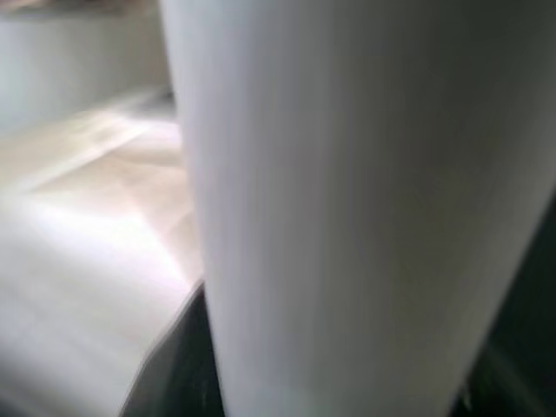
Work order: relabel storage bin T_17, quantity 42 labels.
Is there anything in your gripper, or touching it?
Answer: A pale object fills the view close to the camera, but I can't tell whether the gripper is holding or touching it.
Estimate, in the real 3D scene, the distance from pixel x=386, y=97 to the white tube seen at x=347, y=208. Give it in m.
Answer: 0.016 m
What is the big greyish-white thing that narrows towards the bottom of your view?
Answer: A smooth, tapered, tube-like object
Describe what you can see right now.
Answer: It is a blurry close-up with a large, smooth shape in front, dark areas near the bottom and right, and a bright, pale surface on the left.
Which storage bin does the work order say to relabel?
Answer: T_17
